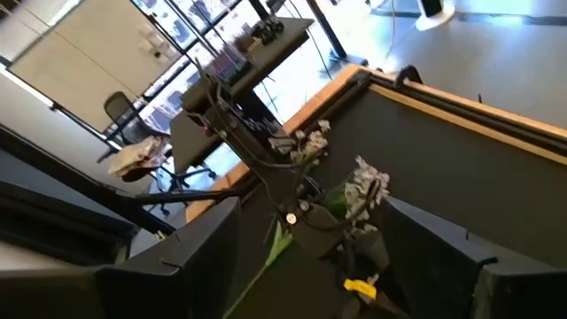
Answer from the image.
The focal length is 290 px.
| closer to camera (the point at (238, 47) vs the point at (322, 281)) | point at (322, 281) |
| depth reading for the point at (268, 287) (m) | 0.6 |
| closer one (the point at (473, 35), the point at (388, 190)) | point at (388, 190) |
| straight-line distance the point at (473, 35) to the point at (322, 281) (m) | 2.4 |
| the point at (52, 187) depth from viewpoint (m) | 3.0 |
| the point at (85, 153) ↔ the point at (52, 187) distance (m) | 0.5 |
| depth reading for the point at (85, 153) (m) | 3.3 |
